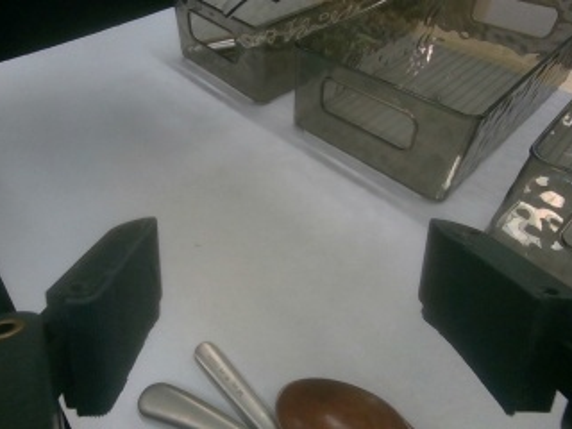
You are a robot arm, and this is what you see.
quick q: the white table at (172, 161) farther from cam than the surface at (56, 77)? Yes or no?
No.
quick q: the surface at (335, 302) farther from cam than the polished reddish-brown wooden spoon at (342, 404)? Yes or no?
Yes.
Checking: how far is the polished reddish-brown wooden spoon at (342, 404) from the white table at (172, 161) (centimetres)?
Around 23.3 centimetres.
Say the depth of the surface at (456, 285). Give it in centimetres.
Roughly 9.0 centimetres.
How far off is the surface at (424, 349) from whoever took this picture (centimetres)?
The camera is 22.6 centimetres from the surface at (424, 349).
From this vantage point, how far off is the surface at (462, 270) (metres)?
Somewhere near 0.088 metres.
